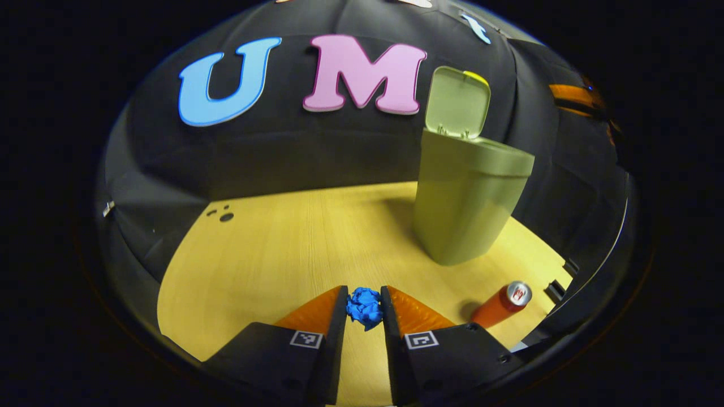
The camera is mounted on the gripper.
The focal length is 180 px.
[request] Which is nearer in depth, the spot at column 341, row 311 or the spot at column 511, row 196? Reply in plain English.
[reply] The nearer one is the spot at column 341, row 311.
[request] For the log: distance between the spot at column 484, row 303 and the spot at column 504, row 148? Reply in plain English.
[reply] I'd say 14.7 in.
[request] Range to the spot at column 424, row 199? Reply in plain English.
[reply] The camera is 15.4 in from the spot at column 424, row 199.
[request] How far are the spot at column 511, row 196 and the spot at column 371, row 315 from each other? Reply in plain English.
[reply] 12.8 in or so.
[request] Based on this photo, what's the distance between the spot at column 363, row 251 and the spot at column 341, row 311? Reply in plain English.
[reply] Approximately 11.7 in.
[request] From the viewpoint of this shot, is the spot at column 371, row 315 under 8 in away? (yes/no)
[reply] Yes
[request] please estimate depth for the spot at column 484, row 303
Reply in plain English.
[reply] Maybe 8.7 in.
